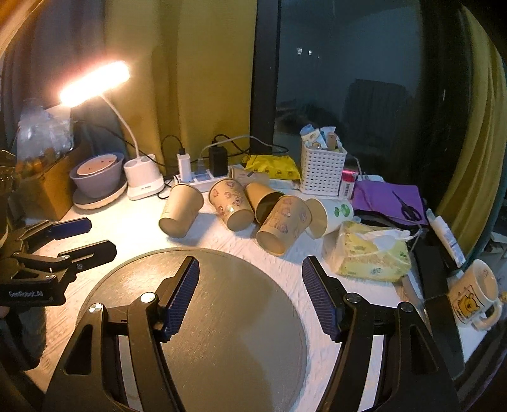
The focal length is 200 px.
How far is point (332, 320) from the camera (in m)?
0.067
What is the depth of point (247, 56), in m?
0.333
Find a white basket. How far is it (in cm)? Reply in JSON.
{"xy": [321, 166], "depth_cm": 42.2}
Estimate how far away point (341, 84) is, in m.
0.494
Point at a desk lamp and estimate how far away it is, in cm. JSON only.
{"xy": [145, 179], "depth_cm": 45.2}
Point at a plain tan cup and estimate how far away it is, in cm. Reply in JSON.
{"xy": [185, 201], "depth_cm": 33.2}
